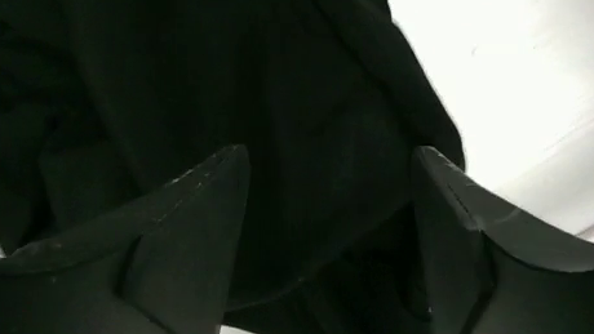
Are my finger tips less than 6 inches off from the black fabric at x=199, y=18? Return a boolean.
True

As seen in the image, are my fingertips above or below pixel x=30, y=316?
Above

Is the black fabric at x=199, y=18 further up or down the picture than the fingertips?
Up

